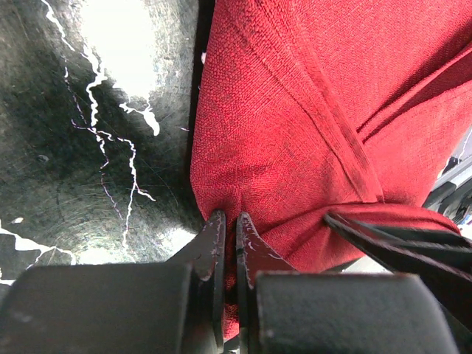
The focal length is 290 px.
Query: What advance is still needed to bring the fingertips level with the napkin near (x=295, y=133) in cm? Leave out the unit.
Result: 3.6
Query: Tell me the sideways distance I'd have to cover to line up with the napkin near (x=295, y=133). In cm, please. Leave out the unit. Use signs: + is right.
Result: +3.3
